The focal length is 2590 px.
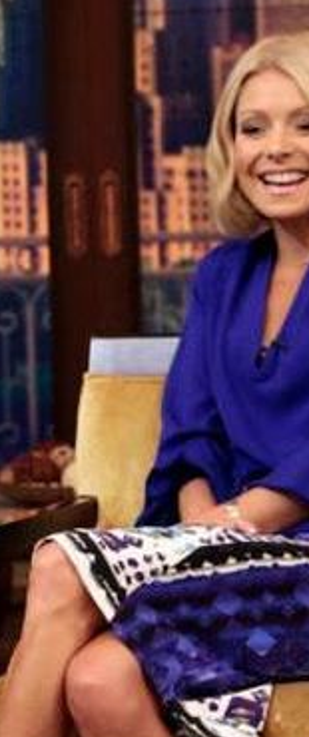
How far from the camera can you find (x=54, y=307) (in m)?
6.70

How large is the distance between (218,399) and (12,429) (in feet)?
12.3

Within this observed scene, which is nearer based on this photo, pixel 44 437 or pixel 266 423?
pixel 266 423

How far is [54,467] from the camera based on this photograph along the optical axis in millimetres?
5246

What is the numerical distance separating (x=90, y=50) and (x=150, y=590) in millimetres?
4108

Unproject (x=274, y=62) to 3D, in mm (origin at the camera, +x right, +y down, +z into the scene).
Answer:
(137, -349, 2974)

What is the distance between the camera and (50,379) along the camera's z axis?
674 centimetres

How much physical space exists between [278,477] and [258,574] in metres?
0.15

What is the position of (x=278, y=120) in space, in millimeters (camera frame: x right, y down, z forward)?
(141, -284, 2973)

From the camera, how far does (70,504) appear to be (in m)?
3.14

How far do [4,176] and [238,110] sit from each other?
3.80 meters

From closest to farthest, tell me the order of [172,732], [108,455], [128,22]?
[172,732] → [108,455] → [128,22]

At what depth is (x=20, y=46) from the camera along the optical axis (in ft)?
22.1

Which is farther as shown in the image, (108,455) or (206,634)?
(108,455)

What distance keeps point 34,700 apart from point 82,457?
64 centimetres

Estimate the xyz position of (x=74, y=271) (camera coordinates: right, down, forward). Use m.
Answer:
(-0.21, -0.25, 6.67)

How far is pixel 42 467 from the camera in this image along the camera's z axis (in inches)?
207

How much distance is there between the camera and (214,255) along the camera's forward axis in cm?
316

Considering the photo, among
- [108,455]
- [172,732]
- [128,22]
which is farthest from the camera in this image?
[128,22]

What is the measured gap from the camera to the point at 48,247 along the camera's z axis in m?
6.72

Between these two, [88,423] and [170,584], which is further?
[88,423]

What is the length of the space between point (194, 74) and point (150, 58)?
0.12m

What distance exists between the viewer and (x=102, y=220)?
21.8 feet
